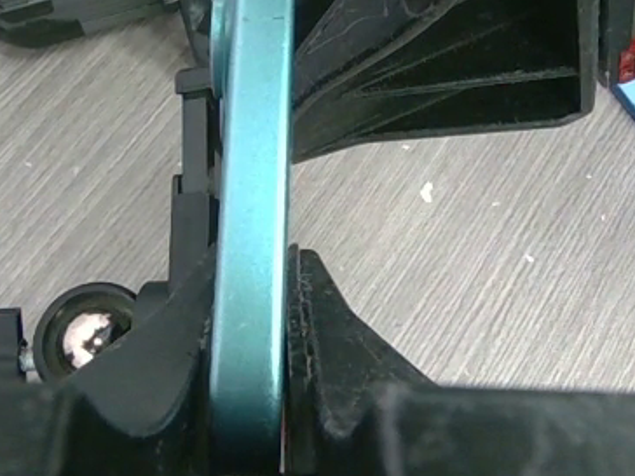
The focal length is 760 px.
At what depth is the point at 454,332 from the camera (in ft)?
1.280

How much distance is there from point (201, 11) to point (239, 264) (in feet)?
1.045

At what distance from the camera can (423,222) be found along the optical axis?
0.404m

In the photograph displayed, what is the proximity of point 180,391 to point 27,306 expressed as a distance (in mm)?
313

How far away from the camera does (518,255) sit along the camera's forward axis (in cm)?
40.6

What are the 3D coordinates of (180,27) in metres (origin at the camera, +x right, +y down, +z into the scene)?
(-0.078, -0.120, 0.415)

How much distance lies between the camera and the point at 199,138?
0.548ft

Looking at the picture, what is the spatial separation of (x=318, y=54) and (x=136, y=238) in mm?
250

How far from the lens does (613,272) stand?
411mm

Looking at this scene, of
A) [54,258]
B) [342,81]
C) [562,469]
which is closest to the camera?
[562,469]

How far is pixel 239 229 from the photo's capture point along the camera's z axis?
8.5 centimetres

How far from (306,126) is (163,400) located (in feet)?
0.340

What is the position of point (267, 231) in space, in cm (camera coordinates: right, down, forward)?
(-0.6, -0.1, 8.5)

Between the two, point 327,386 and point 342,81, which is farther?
point 342,81

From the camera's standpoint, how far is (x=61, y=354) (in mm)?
165

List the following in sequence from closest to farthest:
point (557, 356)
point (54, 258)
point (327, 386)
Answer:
point (327, 386) → point (54, 258) → point (557, 356)

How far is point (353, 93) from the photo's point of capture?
0.161m

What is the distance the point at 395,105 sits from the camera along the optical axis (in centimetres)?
17.1

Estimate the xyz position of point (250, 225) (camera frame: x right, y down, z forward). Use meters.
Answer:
(-0.008, -0.001, 0.085)

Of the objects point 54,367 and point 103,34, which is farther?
point 103,34

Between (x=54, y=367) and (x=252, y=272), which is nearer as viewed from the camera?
(x=252, y=272)

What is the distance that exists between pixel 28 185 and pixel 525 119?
0.286 meters

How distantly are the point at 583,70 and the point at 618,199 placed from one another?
0.298 meters
